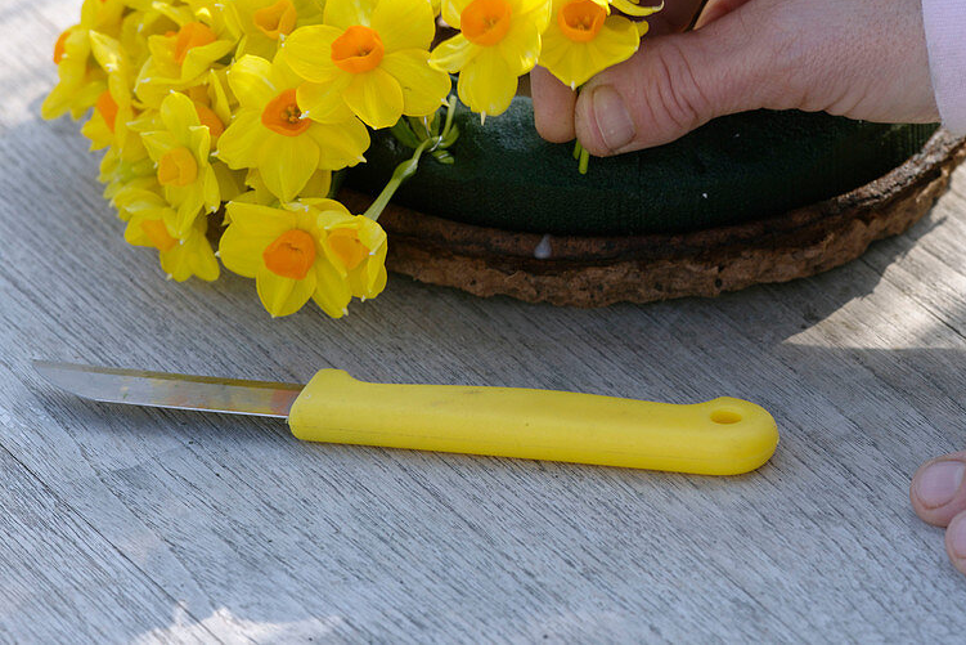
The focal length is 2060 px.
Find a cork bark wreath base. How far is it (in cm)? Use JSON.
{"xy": [674, 250], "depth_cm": 55.4}
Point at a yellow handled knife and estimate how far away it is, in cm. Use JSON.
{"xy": [462, 417], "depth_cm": 52.0}
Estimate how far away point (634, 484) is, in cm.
51.7
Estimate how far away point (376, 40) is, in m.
0.506
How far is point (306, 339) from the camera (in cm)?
55.9
